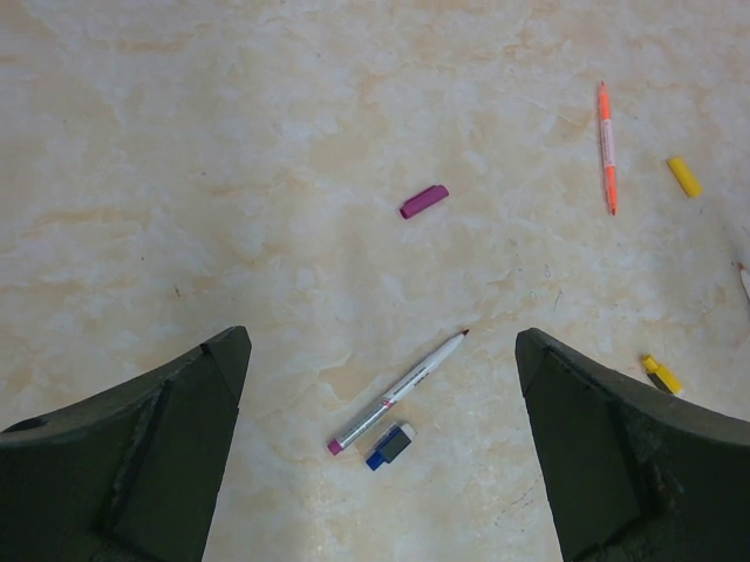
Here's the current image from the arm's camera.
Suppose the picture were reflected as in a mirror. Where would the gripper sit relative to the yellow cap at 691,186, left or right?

Right

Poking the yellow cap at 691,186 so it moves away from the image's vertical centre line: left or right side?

Left

